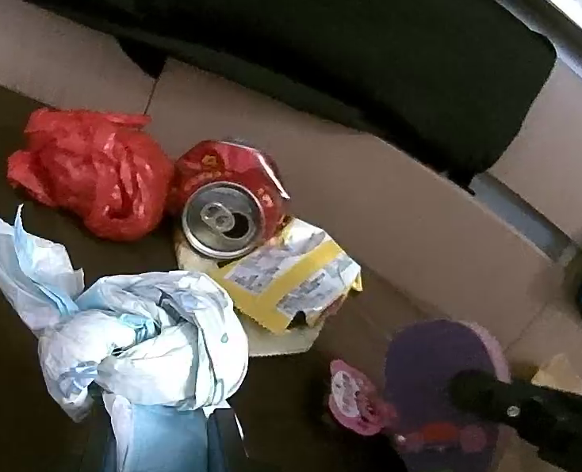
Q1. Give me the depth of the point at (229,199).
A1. around 30cm

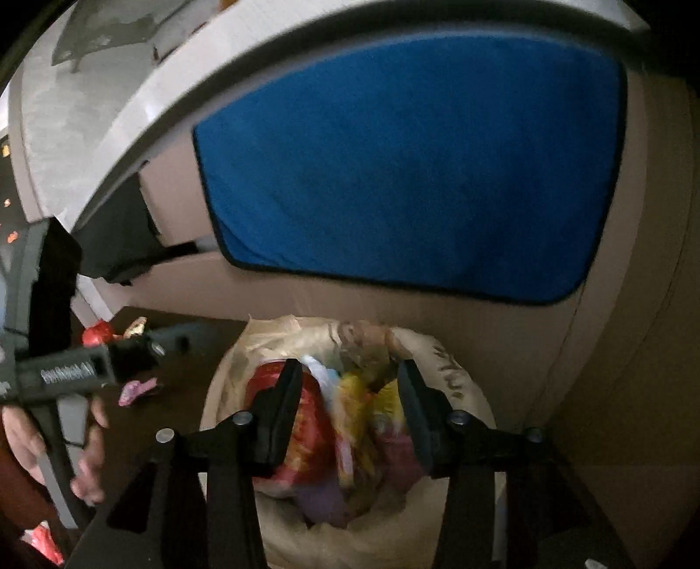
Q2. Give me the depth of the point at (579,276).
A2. around 16cm

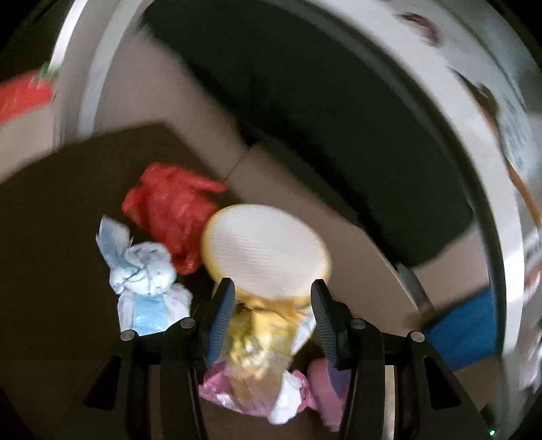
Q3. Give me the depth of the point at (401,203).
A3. around 22cm

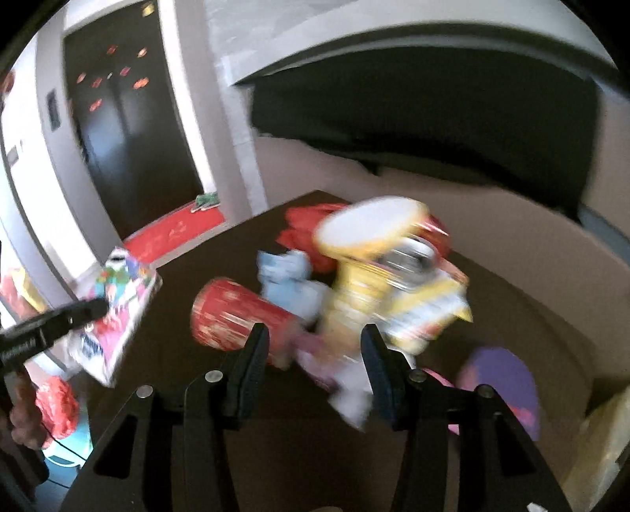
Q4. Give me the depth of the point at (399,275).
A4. around 20cm

